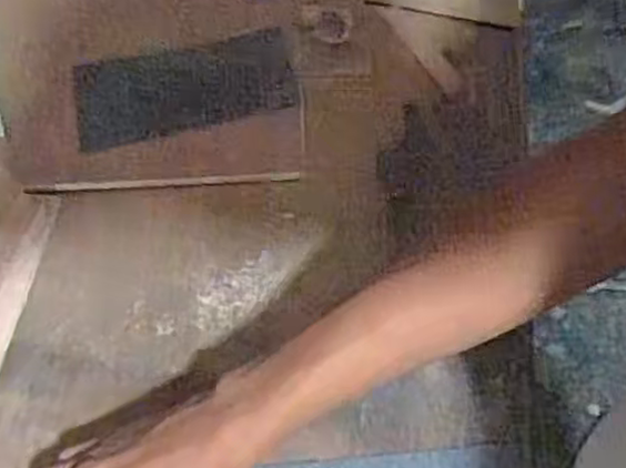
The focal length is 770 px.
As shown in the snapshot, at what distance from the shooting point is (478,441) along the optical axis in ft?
1.75

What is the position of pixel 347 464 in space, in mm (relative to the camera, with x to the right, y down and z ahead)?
(24, 153, 534)

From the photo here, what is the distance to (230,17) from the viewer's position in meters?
0.76

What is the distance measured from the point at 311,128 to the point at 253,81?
2.81 inches

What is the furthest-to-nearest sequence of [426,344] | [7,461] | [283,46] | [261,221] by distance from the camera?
[283,46] > [261,221] > [7,461] > [426,344]

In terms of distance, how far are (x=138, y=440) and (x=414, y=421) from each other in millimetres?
194

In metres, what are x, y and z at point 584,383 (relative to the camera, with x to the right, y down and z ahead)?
(0.182, 0.099, 0.525)

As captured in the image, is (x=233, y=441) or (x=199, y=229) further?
(x=199, y=229)

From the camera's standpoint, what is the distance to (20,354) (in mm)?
581

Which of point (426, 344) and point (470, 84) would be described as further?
point (470, 84)

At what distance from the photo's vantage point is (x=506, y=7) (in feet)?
2.42

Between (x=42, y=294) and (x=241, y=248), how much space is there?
15.3 cm

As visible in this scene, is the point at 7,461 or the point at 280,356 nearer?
the point at 280,356

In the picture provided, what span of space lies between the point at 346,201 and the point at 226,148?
115mm

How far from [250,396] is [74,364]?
0.20 meters

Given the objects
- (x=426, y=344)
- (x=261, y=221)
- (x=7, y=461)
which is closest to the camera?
(x=426, y=344)

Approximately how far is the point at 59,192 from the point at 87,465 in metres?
0.26

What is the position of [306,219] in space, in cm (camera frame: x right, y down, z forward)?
(-0.5, -1.3, 63.5)

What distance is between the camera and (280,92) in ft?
2.23

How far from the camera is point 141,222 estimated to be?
25.06 inches

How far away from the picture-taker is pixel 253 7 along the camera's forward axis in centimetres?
74.4

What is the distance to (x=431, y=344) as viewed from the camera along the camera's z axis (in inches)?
16.47

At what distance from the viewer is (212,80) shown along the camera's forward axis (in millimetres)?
683
